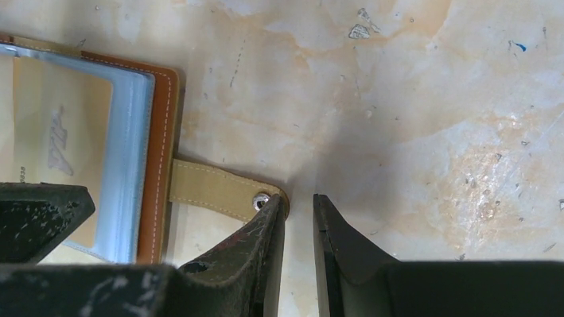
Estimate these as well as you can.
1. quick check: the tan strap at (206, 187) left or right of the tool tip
That's left.
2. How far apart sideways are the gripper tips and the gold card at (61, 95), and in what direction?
Looks like 11.8 cm left.
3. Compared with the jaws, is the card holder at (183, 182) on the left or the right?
Left, I think.
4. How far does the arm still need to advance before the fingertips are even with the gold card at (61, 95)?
4.9 cm in the pointing direction.
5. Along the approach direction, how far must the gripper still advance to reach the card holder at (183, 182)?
Roughly 1.6 cm ahead of the tips.
